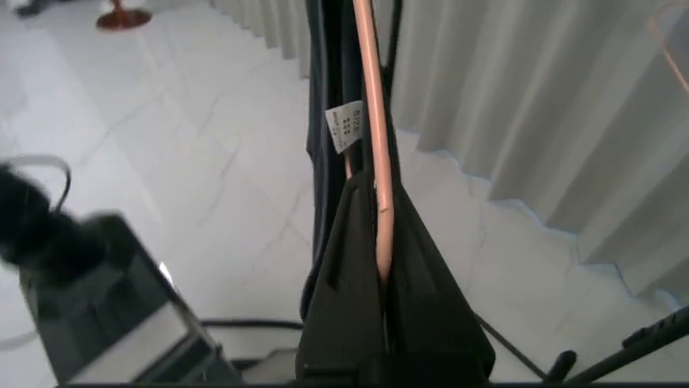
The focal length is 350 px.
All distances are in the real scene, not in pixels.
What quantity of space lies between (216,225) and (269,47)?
1.422 meters

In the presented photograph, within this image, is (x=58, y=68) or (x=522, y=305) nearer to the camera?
(x=522, y=305)

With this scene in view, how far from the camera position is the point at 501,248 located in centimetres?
134.9

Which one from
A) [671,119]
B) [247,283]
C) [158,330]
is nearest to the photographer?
[158,330]

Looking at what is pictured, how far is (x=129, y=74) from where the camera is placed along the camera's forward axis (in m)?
2.229

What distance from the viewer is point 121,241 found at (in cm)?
49.8

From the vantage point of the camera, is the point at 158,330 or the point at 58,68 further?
the point at 58,68

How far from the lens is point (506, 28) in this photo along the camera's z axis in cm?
115.1

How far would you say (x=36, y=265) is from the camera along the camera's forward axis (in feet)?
1.381

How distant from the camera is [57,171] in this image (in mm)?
1701

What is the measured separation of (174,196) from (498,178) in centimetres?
138.8

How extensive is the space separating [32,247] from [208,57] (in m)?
2.181

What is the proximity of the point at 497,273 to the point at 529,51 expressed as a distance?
774 millimetres

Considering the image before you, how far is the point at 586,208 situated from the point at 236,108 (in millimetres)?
1706

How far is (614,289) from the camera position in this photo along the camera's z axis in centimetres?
122.7

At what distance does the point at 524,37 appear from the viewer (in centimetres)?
112.4

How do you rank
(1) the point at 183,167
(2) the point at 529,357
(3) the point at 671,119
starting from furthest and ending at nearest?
(1) the point at 183,167 → (2) the point at 529,357 → (3) the point at 671,119

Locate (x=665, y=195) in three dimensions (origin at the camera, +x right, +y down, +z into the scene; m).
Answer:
(0.944, 0.005, 1.007)

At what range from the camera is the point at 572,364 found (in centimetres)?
103.6

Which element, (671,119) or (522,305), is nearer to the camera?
(671,119)

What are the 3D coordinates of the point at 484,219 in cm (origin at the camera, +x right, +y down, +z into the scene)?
(59.0, 10.4, 143.9)

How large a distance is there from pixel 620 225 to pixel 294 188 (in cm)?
120.5

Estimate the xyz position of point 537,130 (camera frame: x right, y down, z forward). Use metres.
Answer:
(0.699, -0.225, 1.241)
